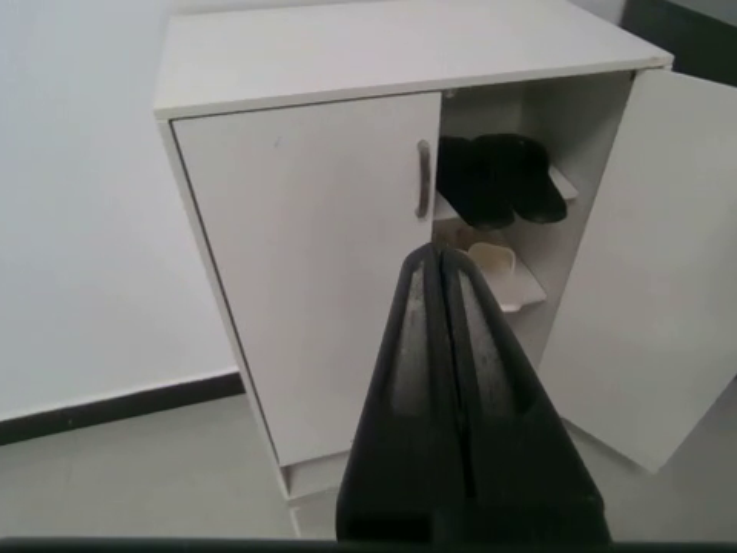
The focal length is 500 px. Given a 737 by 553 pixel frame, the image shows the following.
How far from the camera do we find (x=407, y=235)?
0.536m

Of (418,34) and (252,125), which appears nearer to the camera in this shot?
(252,125)

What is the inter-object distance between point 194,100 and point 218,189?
0.253ft

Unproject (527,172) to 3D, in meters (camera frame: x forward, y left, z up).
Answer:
(0.669, -0.217, 0.142)

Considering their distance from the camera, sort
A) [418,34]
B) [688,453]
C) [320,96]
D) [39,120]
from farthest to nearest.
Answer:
[688,453]
[39,120]
[418,34]
[320,96]

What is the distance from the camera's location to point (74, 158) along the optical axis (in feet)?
2.206

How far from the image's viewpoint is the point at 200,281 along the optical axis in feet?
2.780

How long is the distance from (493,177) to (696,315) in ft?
1.000

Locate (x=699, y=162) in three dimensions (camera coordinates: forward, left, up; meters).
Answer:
(0.495, -0.343, 0.119)

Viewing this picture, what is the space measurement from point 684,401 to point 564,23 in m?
0.521

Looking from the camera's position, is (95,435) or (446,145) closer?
(446,145)

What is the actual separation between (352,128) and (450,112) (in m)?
0.362

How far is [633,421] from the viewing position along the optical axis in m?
0.744

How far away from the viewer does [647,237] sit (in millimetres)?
578

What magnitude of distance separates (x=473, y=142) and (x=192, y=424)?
2.503 feet

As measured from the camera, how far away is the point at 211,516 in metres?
0.890

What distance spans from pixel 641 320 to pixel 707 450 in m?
0.527

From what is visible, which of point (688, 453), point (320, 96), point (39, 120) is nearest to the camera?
point (320, 96)

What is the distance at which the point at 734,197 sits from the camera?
48.8cm

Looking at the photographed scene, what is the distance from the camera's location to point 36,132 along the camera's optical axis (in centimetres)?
64.3

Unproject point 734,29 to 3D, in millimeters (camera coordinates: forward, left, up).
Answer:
(543, -419, 282)

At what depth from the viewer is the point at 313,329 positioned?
0.593 metres

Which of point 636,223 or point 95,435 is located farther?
point 95,435
